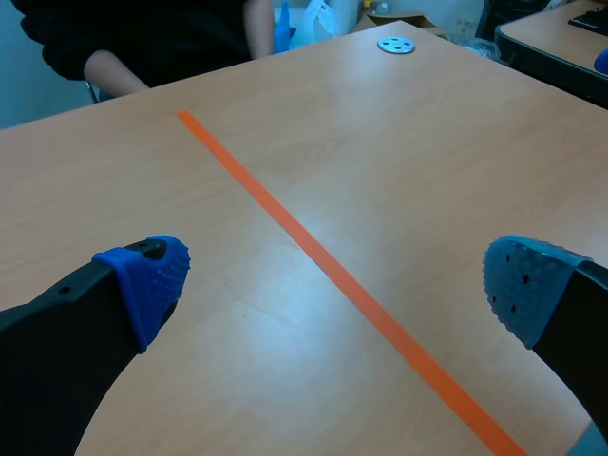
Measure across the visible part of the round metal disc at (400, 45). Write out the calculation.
True span ≈ 6.7 cm
Edges: (378, 45), (414, 45)
Span in the image = 414 − 378 = 36 px
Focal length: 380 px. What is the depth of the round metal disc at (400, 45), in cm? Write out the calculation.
Depth = focal length × true span ÷ span in the image = 380 × 6.7 ÷ 36 = 70.7 cm
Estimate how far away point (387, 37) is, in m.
0.71
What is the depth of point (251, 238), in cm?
39.4
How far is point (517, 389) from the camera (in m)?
0.30
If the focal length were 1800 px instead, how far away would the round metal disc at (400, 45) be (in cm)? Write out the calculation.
Depth = focal length × true span ÷ span in the image = 1800 × 6.7 ÷ 36 = 335.0 cm
